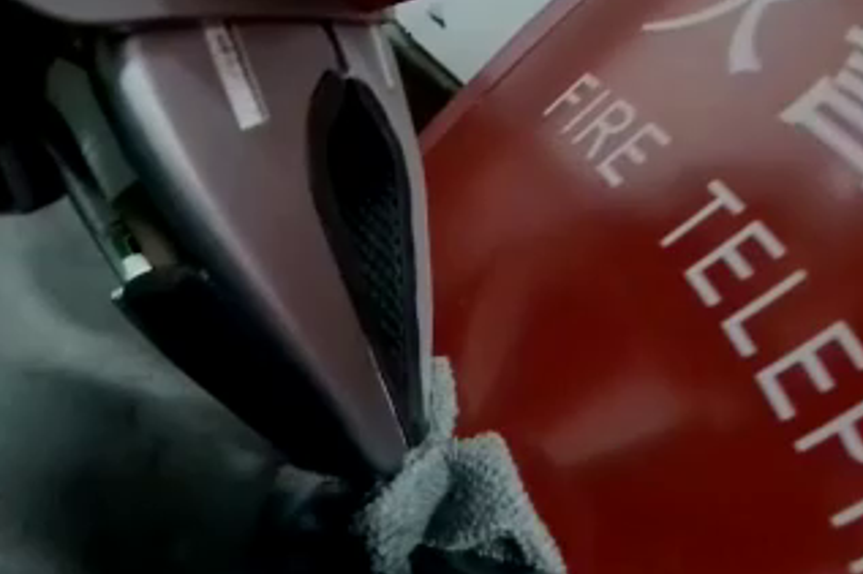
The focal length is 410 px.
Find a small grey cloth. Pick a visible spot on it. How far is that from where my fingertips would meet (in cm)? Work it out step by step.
Where the fingertips would meet: pixel (371, 543), depth ≈ 10.7 cm
Small grey cloth: pixel (461, 499), depth ≈ 8.8 cm
Forward = object depth - fingertip depth = 8.8 - 10.7 = -1.9 cm
Right of the fingertips ≈ 2.1 cm
Down from the fingertips ≈ -2.0 cm
Straight-line distance = sqrt(forward^2 + right^2 + down^2) = sqrt((-1.9)^2 + 2.1^2 + (-2.0)^2) = 3.5 cm
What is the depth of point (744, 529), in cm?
5.6
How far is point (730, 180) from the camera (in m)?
0.069
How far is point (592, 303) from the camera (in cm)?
9.0
